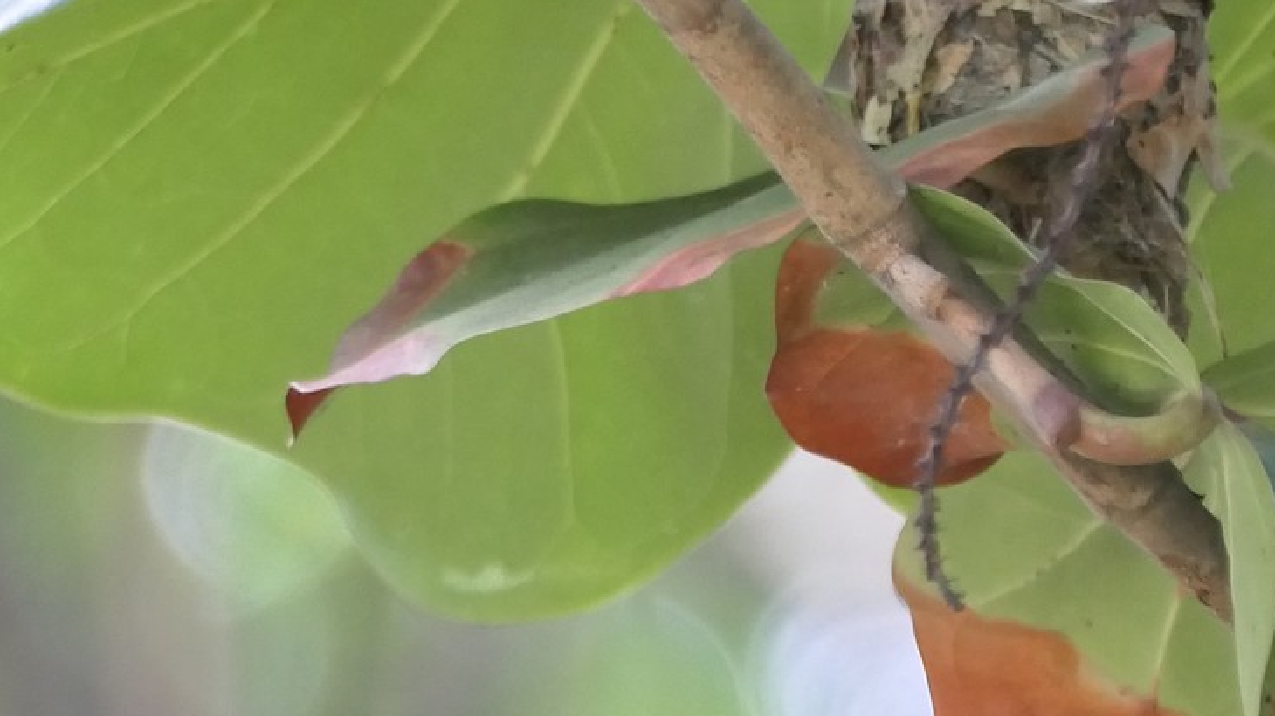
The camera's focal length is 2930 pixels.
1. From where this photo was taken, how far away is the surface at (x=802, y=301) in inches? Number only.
12.8
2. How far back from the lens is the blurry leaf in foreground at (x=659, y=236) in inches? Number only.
12.6
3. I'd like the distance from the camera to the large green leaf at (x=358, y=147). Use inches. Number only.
15.8
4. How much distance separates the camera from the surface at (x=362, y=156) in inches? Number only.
15.8
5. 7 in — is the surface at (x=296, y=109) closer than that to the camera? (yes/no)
no
